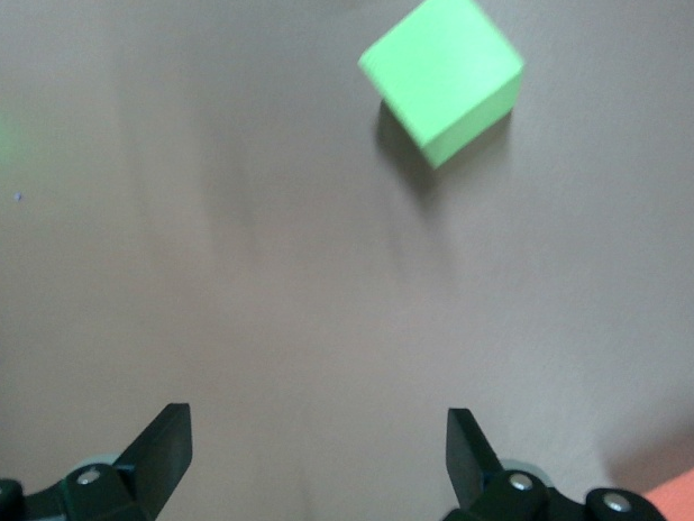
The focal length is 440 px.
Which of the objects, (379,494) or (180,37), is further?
(180,37)

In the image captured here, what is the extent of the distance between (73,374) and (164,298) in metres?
0.108

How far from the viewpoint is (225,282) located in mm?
316

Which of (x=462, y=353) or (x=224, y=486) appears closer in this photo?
(x=462, y=353)

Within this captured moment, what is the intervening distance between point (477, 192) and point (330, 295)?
4.59 inches

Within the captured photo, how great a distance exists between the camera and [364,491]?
0.289m

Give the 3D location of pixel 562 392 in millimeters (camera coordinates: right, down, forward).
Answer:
(129, 79, 259)

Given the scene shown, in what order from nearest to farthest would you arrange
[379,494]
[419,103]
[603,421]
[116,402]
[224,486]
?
[419,103], [603,421], [379,494], [224,486], [116,402]

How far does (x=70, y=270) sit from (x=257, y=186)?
0.581 ft

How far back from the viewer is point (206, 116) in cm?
32.1

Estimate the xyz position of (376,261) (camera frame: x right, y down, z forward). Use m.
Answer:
(0.020, 0.000, 0.288)

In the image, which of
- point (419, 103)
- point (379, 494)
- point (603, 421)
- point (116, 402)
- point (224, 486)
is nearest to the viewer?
point (419, 103)

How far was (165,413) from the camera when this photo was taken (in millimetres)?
139

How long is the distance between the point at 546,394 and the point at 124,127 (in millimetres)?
357

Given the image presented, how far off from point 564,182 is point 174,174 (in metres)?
0.269

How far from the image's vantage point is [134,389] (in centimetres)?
33.5

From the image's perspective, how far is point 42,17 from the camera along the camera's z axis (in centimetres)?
36.1

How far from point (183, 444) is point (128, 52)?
0.319 metres

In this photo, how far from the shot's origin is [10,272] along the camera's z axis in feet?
1.203

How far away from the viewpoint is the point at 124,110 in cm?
33.9

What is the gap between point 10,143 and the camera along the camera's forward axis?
368 mm

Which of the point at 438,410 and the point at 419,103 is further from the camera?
the point at 438,410

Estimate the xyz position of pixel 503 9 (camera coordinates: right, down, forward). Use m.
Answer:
(0.098, -0.157, 0.271)
